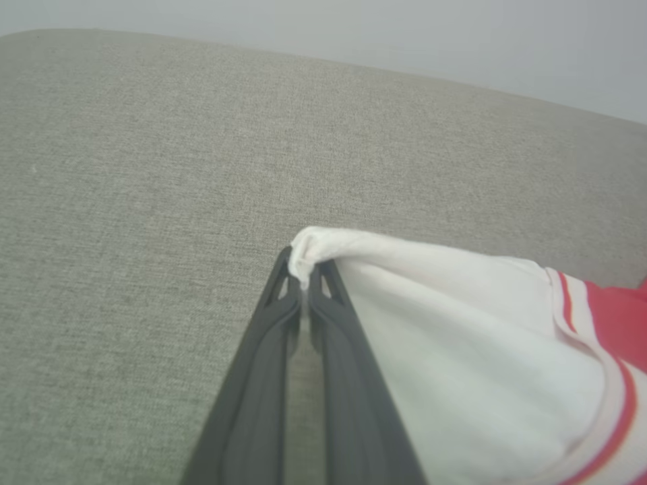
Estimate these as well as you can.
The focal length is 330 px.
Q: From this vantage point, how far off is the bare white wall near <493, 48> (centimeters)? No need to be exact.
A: 50 centimeters
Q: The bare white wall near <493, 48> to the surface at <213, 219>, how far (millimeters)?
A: 539 millimeters
